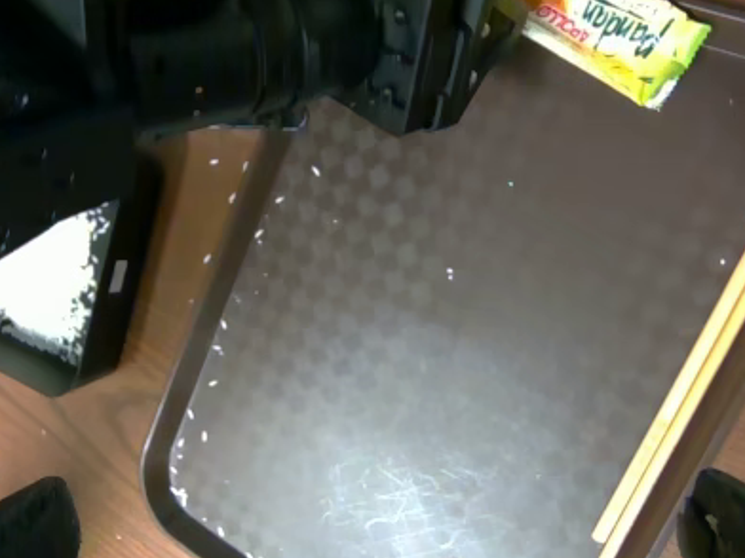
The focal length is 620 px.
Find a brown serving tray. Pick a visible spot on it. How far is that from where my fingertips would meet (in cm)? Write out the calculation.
Where the fingertips would meet: at (367, 529), depth ≈ 9.5 cm
Brown serving tray: at (457, 306), depth ≈ 35.3 cm
Forward = object depth − fingertip depth = 35.3 − 9.5 = 25.8 cm
Right of the fingertips ≈ 5.0 cm
Down from the fingertips ≈ -3.3 cm
Distance = √(forward² + right² + down²) = √(25.8² + 5.0² + (-3.3)²) = 26.5 cm
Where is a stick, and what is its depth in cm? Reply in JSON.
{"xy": [719, 317], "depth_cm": 30.3}
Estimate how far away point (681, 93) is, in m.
0.308
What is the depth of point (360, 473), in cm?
37.7
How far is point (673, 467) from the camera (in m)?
0.311
